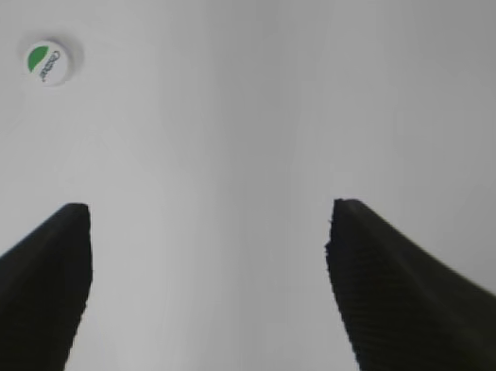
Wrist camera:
Give me the depth of the cap at pixel x=49, y=62. Roughly is fine. Say it as you would aloud. Thirty-one centimetres
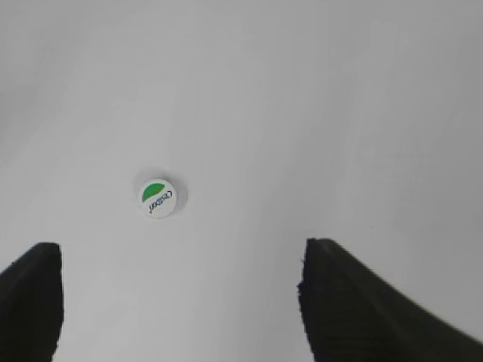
Give me the depth of the cap. Roughly is fine. Say it as you would aloud. Thirty-five centimetres
